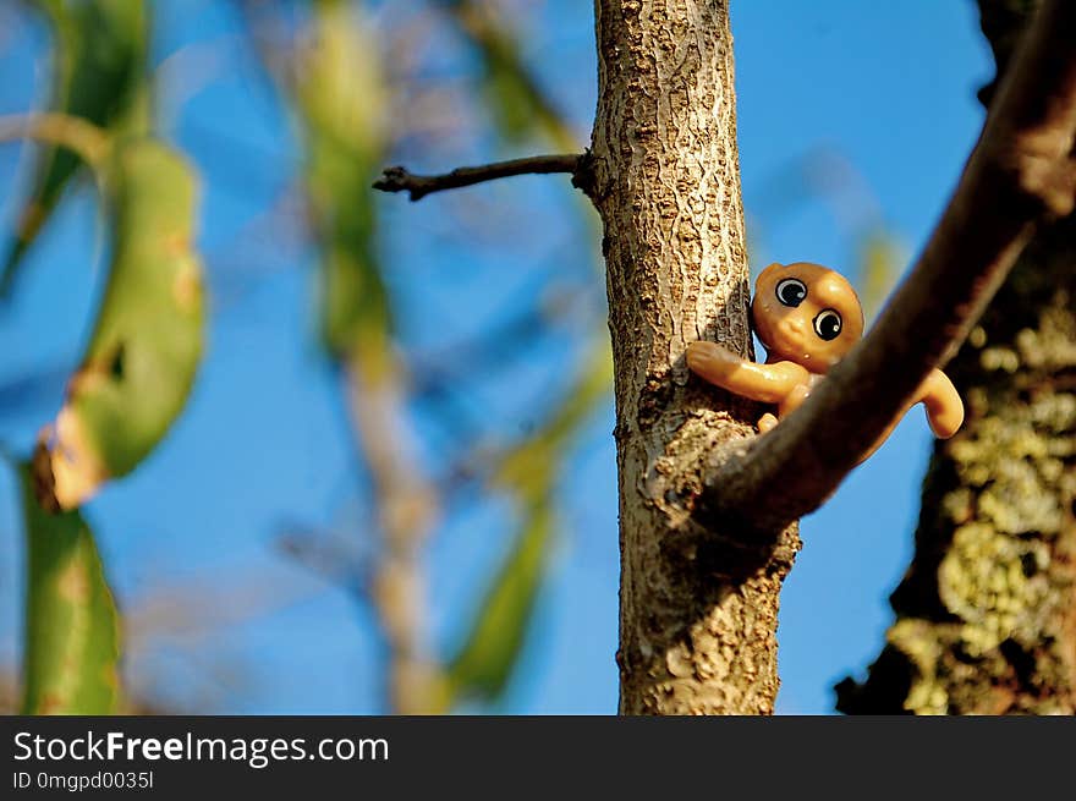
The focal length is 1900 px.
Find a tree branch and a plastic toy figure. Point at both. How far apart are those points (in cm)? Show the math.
Tree branch: at (481, 175), depth: about 28.7 cm
Plastic toy figure: at (807, 347), depth: about 27.4 cm
Offset across the image: about 5.4 cm
Depth offset = 28.7 - 27.4 = 1.3 cm
Distance = sqrt(offset across the image^2 + depth offset^2) = sqrt(5.4^2 + 1.3^2) = 5.6 cm
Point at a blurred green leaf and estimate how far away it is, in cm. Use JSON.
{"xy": [133, 327], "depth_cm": 36.7}
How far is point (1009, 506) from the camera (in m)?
0.32
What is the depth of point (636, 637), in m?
0.25
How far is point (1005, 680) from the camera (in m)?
0.31
